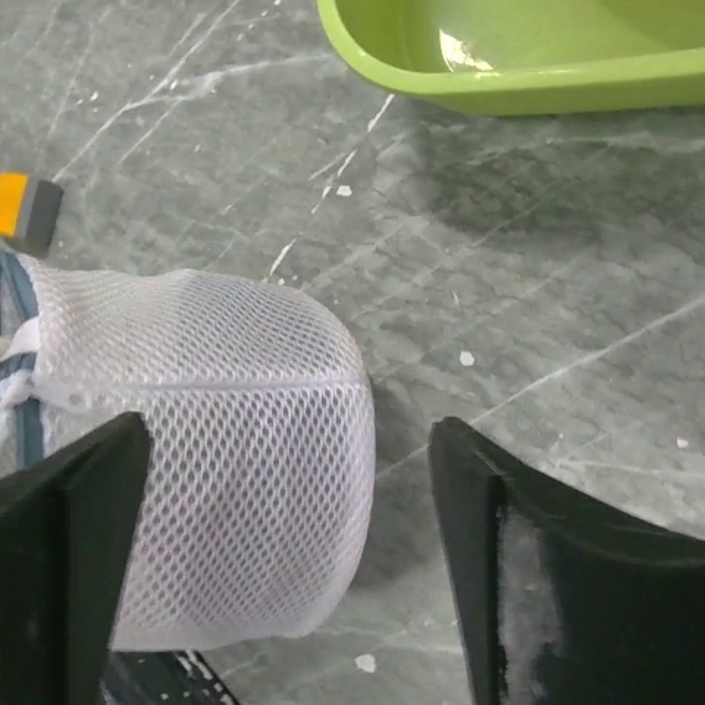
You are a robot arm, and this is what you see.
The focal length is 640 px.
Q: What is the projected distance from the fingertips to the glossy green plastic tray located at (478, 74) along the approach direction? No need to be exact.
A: 0.15 meters
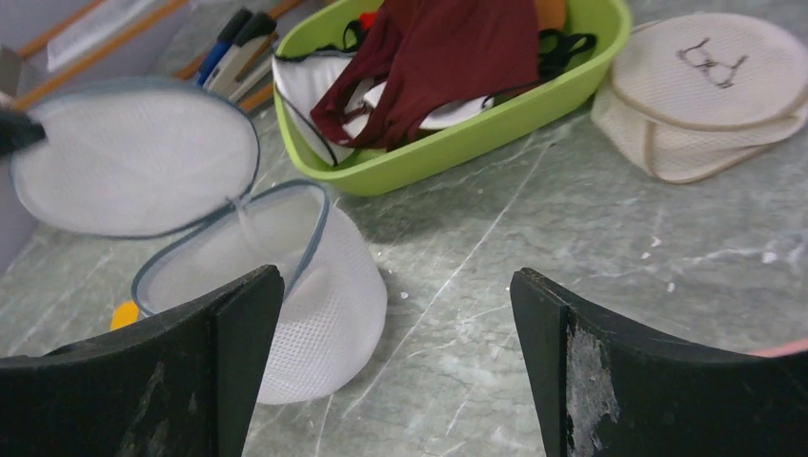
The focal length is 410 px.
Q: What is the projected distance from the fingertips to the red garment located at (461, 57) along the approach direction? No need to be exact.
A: 0.31 meters
